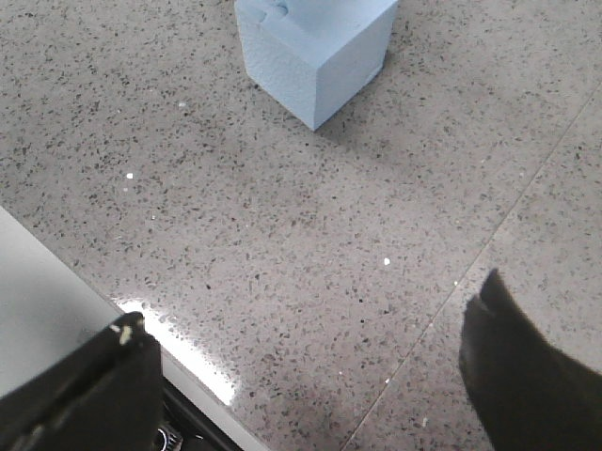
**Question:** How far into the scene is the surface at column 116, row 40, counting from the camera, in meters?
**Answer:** Roughly 0.302 m

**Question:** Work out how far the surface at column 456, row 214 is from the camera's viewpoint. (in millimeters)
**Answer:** Roughly 260 mm

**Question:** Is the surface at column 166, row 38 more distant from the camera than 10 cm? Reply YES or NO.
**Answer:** YES

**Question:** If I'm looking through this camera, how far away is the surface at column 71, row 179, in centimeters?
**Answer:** Roughly 26.8 cm

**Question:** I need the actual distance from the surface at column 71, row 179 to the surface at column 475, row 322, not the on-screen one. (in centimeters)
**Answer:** Roughly 23.9 cm

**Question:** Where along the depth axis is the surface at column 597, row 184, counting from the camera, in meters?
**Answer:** Roughly 0.267 m

